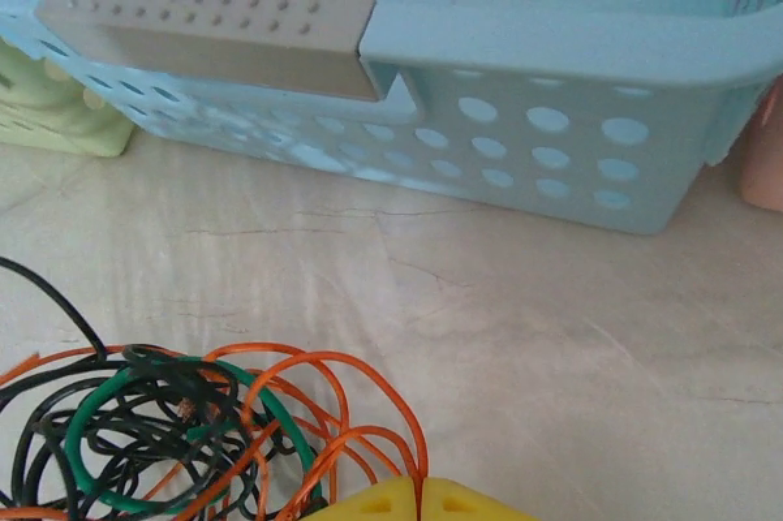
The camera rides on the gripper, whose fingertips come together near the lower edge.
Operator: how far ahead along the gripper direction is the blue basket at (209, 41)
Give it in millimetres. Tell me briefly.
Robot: About 37 mm along the axis.
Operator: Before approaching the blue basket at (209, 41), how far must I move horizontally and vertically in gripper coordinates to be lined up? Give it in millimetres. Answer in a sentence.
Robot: It's 38 mm left and 76 mm up in the gripper's frame.
